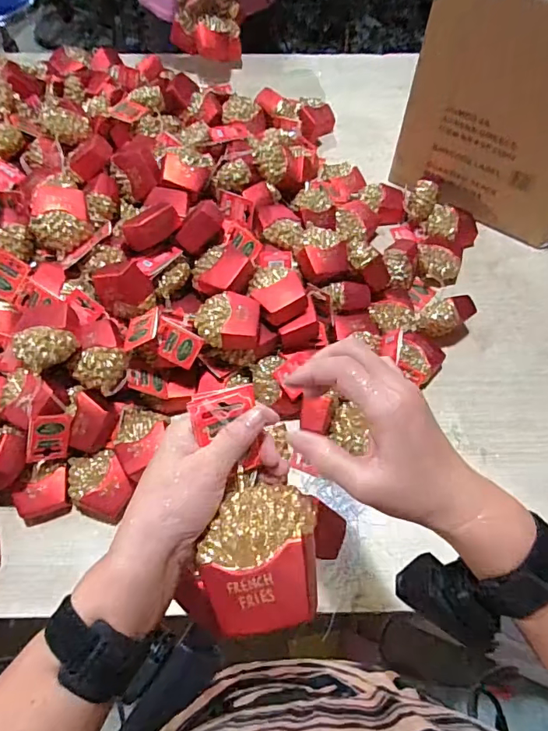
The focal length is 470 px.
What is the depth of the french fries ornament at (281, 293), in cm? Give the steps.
Edge pixels: (261, 269), (292, 320)
Physical size ≈ 8.1 cm
Size in pixels = √((292 - 261)² + (320 - 269)²) = 60 px
Distance = focal length · physical size / size in pixels = 470 · 8.1 / 60 = 63.5 cm
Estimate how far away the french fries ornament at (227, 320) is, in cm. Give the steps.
Edge pixels: (194, 321), (259, 320)
Physical size ≈ 8.5 cm
Size in pixels = √((259 - 194)² + (321 - 320)²) = 65 px
Distance = focal length · physical size / size in pixels = 470 · 8.5 / 65 = 61.5 cm
